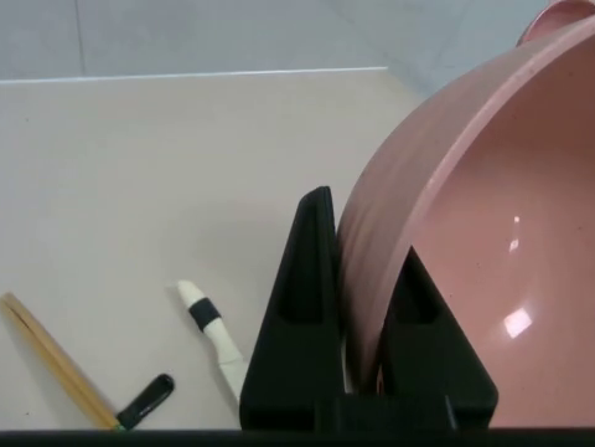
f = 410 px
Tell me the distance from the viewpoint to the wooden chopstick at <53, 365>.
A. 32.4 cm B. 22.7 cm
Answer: A.
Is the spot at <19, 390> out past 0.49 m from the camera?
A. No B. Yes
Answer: A.
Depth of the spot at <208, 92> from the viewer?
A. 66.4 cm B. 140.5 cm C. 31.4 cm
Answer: A.
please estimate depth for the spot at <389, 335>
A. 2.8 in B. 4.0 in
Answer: A.
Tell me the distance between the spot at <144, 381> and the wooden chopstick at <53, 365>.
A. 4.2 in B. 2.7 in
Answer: B.
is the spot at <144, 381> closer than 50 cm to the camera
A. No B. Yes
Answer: B.
